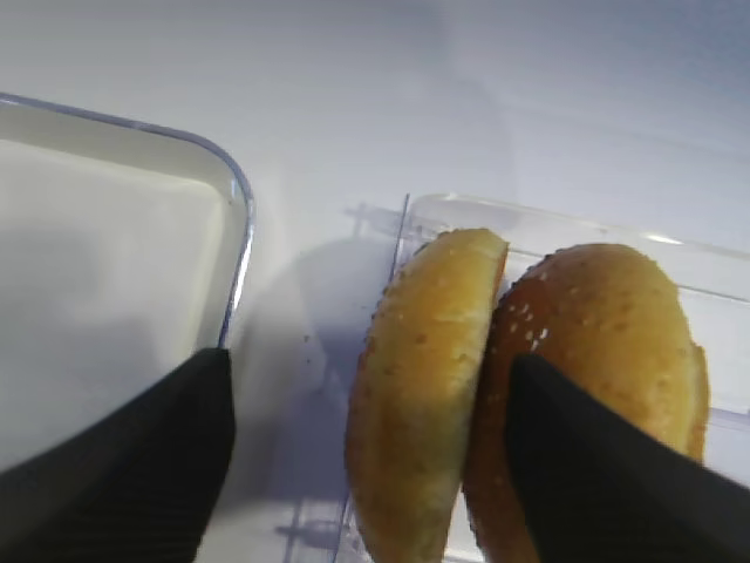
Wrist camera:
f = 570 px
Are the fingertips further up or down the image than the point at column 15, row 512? up
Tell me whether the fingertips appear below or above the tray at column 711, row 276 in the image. below
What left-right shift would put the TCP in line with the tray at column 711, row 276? 5.1 inches right
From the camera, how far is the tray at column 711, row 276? 8.8 inches
